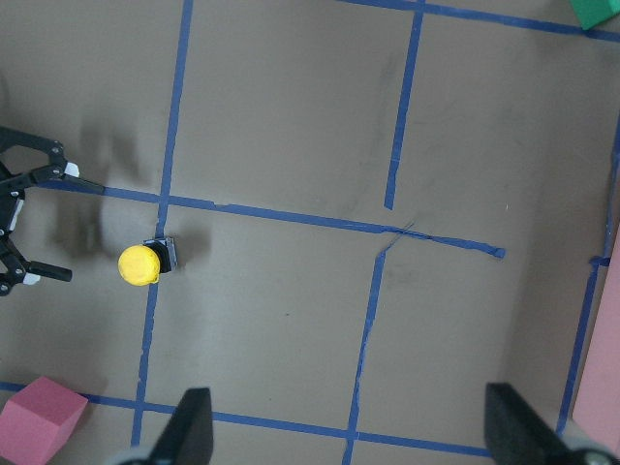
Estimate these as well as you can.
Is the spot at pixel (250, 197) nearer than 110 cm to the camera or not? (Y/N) Y
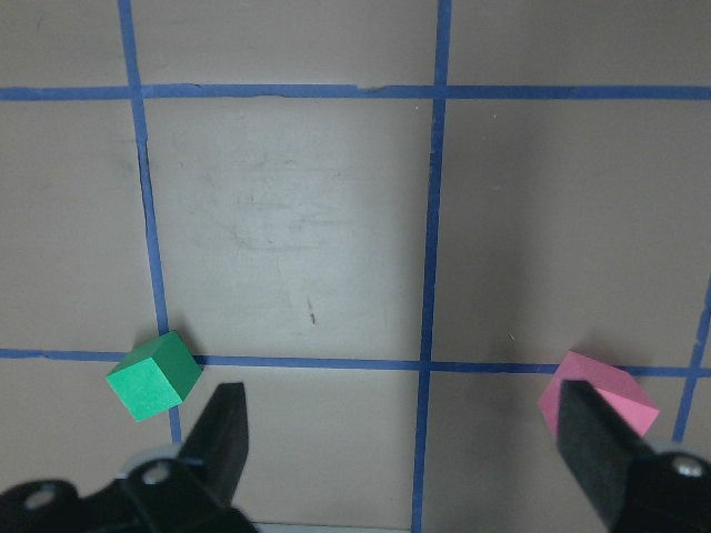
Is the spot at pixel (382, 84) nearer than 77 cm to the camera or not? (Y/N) Y
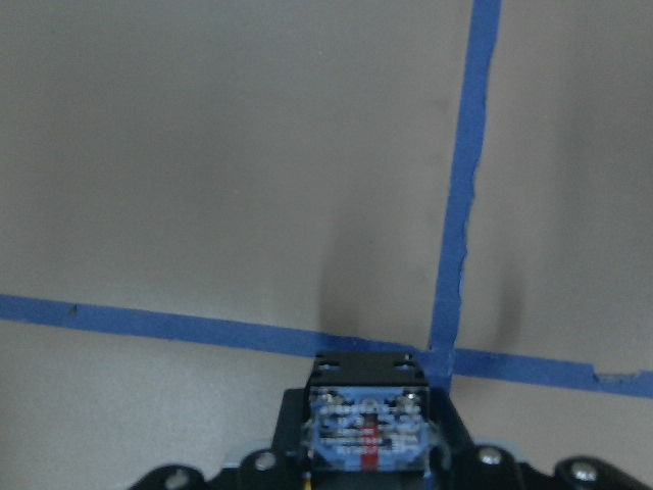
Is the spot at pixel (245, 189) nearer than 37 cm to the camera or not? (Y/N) Y
